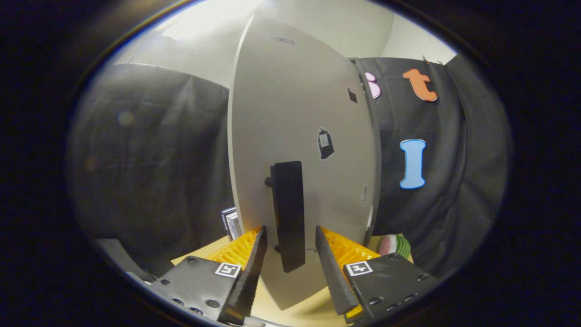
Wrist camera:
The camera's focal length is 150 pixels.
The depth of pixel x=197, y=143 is 75 cm.
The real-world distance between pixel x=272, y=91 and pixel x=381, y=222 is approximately 95 cm.
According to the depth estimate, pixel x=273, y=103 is 15 cm from the camera.
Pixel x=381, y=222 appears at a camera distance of 75 cm.
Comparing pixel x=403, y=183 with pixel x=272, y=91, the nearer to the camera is pixel x=272, y=91.
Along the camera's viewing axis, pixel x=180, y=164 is 66 cm out.
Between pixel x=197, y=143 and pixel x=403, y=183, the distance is 122 cm.
